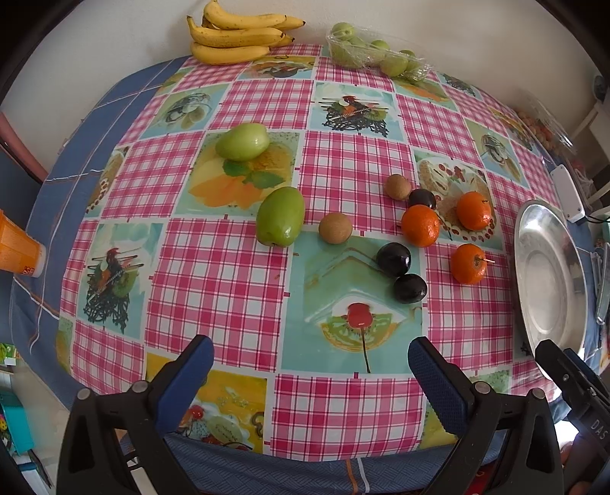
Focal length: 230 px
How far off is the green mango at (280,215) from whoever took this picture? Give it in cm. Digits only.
16.5
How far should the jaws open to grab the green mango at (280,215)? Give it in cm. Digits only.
3.5
